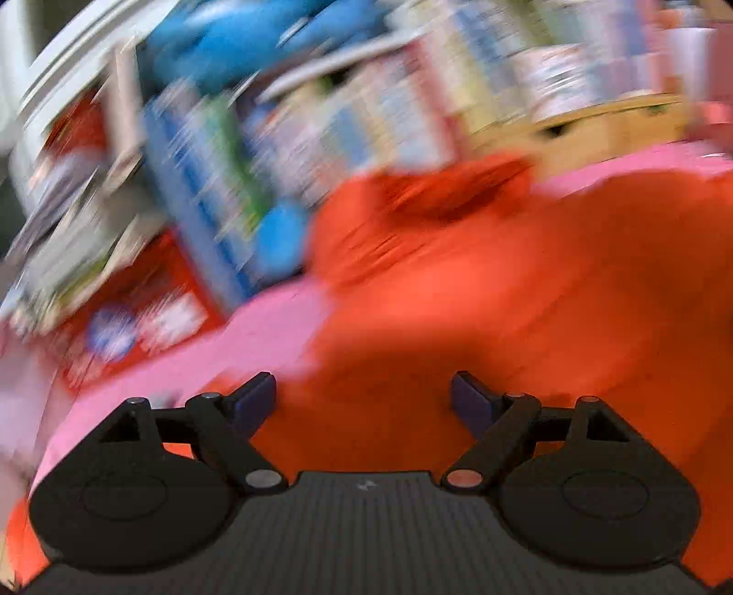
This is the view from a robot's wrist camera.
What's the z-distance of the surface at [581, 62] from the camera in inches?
about 12.5 in
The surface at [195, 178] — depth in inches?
about 13.3 in
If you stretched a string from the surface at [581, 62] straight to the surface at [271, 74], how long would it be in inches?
about 16.2 in
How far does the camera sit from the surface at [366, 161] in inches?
about 16.1 in
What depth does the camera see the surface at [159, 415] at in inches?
about 3.3 in
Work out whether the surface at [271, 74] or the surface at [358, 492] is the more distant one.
the surface at [271, 74]
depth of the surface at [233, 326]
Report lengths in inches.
about 15.3 in
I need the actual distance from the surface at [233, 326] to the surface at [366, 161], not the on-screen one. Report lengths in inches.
about 10.3 in
